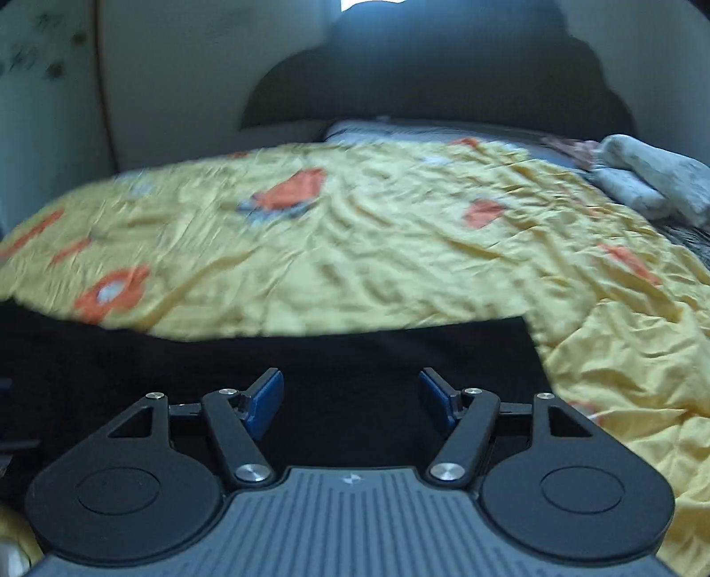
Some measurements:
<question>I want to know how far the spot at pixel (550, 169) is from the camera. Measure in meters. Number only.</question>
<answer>0.553</answer>
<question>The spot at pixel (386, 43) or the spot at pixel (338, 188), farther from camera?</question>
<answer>spot at pixel (386, 43)</answer>
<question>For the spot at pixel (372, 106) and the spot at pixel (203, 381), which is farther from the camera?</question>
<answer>spot at pixel (372, 106)</answer>
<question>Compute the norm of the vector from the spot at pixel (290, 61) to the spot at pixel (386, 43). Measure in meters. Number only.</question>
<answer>0.403</answer>
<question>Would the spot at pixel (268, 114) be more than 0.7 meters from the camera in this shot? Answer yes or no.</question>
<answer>Yes.</answer>
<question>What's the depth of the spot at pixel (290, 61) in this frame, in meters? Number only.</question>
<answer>1.089</answer>
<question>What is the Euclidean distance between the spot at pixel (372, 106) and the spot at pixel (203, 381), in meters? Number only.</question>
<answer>1.364</answer>
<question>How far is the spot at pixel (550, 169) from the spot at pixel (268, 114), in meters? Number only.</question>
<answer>1.161</answer>
